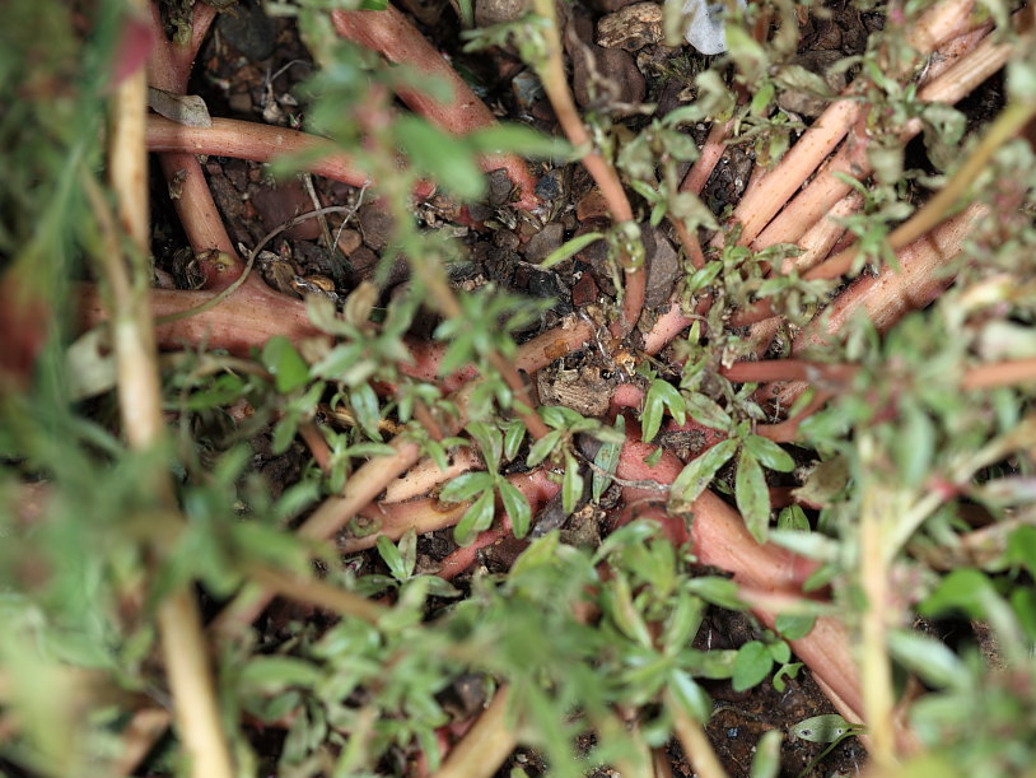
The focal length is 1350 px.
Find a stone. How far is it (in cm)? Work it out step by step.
Pixel: (659, 266)
Edges: (657, 228), (661, 306)
Size in pixels = sqrt((661 - 657)**2 + (306 - 228)**2) = 78 px
Actual size ~ 1.6 cm
Distance = focal length * actual size / size in pixels = 1350 * 1.6 / 78 = 27.7 cm
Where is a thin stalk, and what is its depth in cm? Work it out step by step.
Pixel: (876, 629)
Edges: (868, 487), (881, 764)
Size in pixels = sqrt((881 - 868)**2 + (764 - 487)**2) = 277 px
Actual size ~ 4.1 cm
Distance = focal length * actual size / size in pixels = 1350 * 4.1 / 277 = 20.0 cm
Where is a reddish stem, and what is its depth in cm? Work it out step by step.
Pixel: (259, 147)
Edges: (147, 126), (434, 187)
Size in pixels = sqrt((434 - 147)**2 + (187 - 126)**2) = 293 px
Actual size ~ 6.1 cm
Distance = focal length * actual size / size in pixels = 1350 * 6.1 / 293 = 28.1 cm
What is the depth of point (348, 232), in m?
0.303
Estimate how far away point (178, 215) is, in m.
0.287
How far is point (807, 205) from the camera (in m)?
0.275
